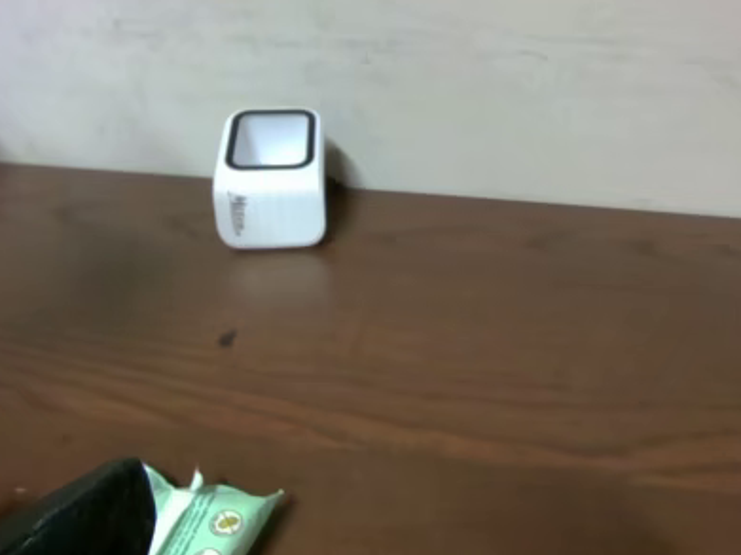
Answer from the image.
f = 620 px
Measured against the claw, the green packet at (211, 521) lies left.
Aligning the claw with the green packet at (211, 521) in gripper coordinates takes 4 inches left and 5 inches down.
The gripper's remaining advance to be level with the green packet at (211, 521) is 5 inches.
